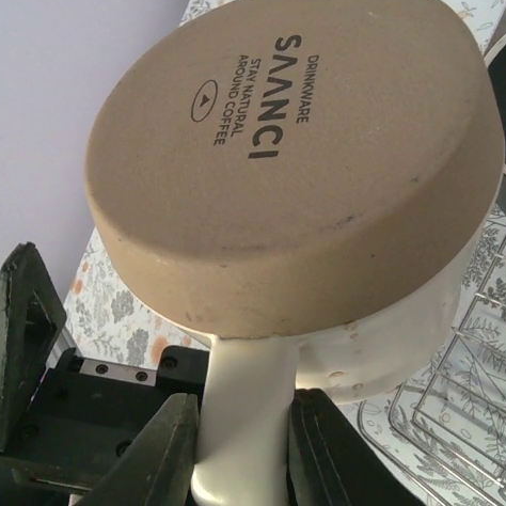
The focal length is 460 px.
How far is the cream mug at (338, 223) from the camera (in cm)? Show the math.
Physical span ≈ 7.5 cm
Opposite edges: (136, 296), (502, 165)
Span in pixels = √((502 − 136)² + (296 − 165)²) = 389 px
Distance from the camera = focal length × physical span ÷ span in pixels = 460 × 7.5 ÷ 389 = 8.9 cm
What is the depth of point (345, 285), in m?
0.07
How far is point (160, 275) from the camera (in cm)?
8.5
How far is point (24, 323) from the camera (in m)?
0.16
